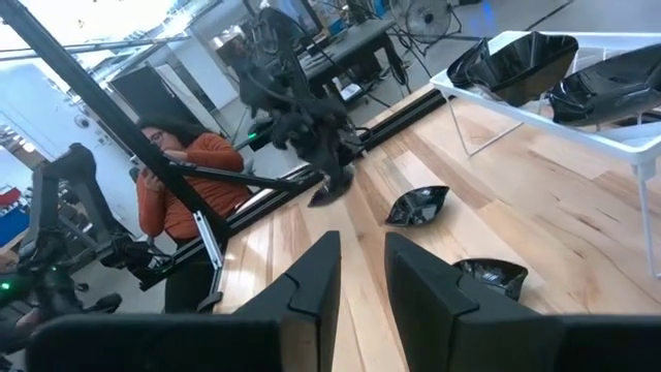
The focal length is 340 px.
<question>If the image were mistakenly rotated a full 360 degrees, which side of centre would the squarish black plate near 611,91 land on, left or right?</question>
<answer>right</answer>
<question>Which way does the squarish black plate near 611,91 travel if it's shoved outward, away from the photo's middle, right or left?</question>
<answer>right</answer>
